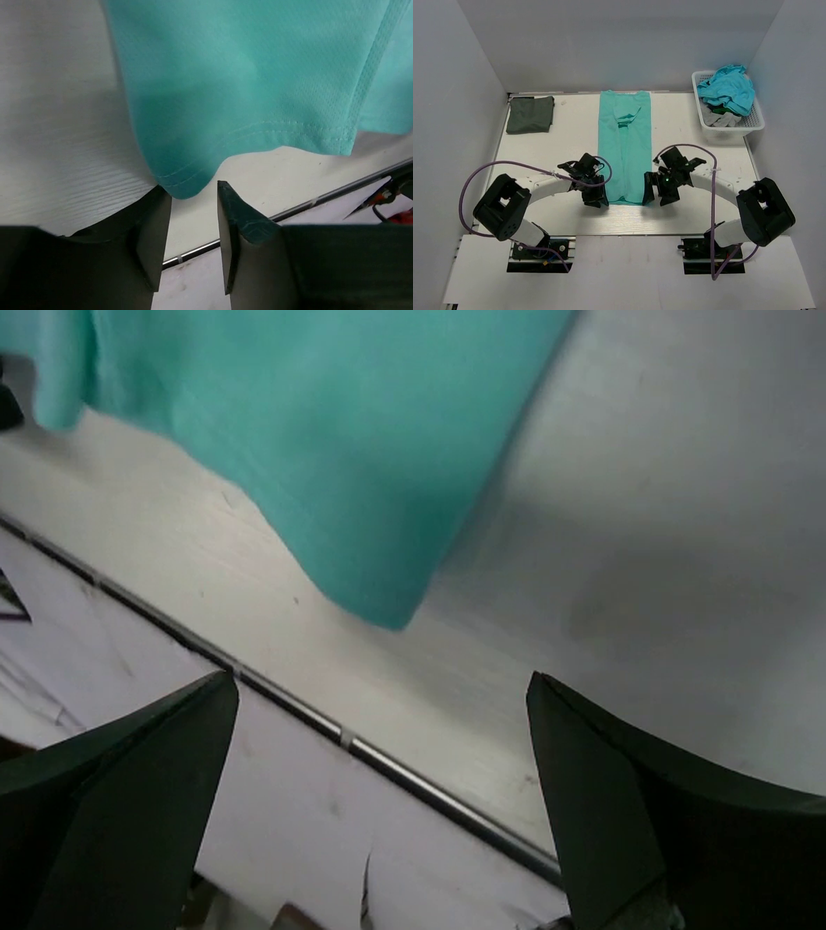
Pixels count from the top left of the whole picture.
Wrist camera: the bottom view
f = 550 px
The metal strip at 305,711 appears at a camera distance of 0.26 m.
The depth of the surface at 183,671 is 0.30 m.
By my estimate, the surface at 702,604 is 0.12 m from the camera.
